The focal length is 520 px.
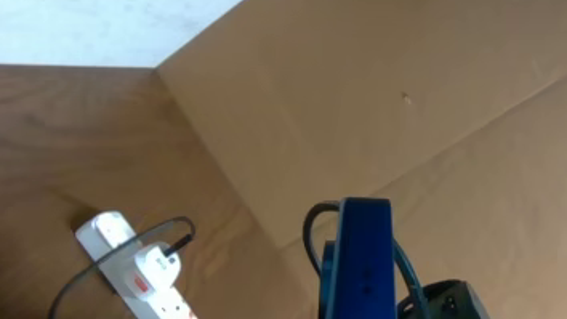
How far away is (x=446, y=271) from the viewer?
924 millimetres

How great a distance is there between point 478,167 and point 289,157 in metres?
0.341

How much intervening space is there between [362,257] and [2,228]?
1.701ft

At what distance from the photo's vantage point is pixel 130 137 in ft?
2.678

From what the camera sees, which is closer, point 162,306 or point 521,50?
point 162,306

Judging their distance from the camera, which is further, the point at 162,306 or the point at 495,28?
the point at 495,28

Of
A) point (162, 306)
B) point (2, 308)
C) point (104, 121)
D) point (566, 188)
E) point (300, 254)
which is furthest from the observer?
point (300, 254)

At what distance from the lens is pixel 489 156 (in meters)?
0.867

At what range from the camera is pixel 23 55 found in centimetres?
67.8

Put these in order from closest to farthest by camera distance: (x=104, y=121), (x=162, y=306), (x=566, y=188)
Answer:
(x=162, y=306) → (x=104, y=121) → (x=566, y=188)

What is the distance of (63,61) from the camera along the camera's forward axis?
76.3cm

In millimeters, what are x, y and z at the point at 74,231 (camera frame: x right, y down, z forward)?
(-226, 80, 601)

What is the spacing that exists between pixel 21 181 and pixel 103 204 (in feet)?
0.355

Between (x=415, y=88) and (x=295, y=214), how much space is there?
1.055 feet

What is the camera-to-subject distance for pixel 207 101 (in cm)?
99.5

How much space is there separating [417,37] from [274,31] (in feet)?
0.813

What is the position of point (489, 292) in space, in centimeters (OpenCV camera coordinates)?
(38.2, 24.7, 91.3)

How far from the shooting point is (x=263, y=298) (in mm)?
870

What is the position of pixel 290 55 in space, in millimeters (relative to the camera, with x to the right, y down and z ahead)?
(16, -182, 933)

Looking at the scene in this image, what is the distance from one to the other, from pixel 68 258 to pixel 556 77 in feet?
2.474

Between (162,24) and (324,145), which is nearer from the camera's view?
(162,24)

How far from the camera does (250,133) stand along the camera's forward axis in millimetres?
984

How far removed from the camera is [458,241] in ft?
2.979
